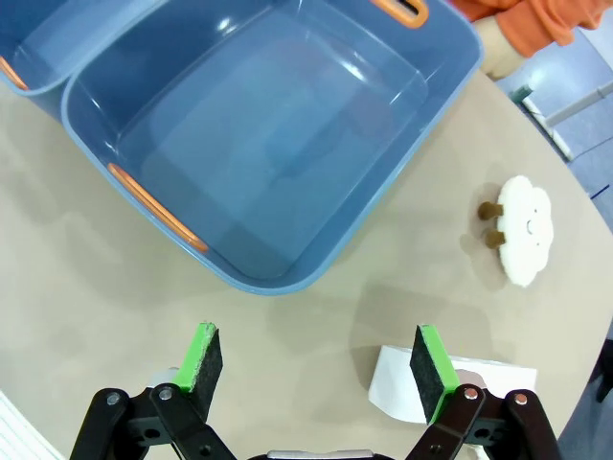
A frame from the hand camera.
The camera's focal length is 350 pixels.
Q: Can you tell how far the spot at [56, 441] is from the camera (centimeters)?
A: 22 centimeters
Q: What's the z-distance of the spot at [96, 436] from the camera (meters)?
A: 0.07 meters
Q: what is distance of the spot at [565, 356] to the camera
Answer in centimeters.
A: 31 centimeters
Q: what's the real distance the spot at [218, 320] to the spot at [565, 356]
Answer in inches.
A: 15 inches
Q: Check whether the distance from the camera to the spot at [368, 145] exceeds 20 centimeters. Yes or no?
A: yes
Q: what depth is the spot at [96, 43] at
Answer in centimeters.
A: 26 centimeters
